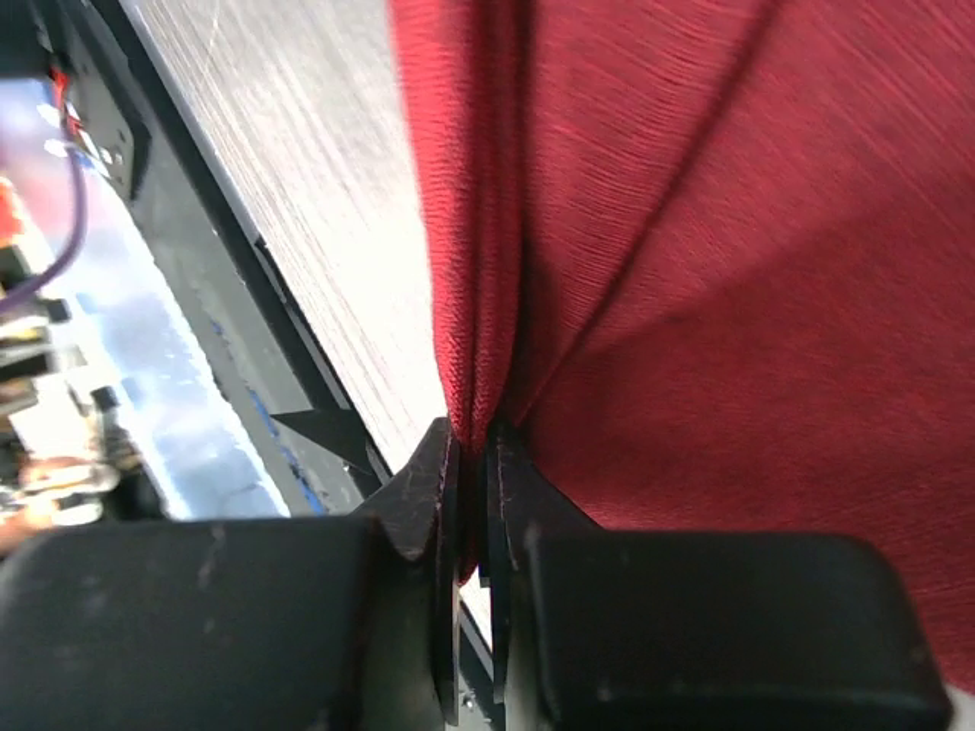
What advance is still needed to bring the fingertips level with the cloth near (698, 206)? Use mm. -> approx. 6 millimetres
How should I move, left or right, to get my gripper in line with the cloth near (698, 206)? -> right
